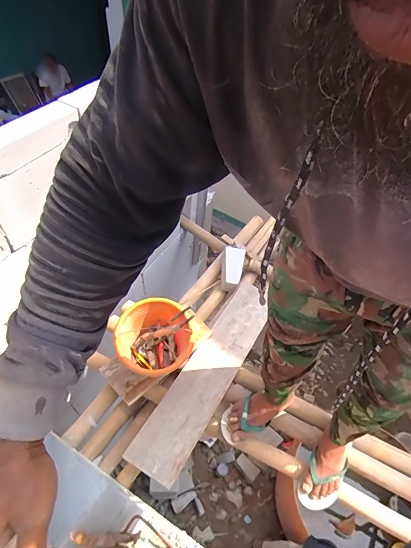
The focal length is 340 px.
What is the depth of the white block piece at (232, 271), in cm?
156.2
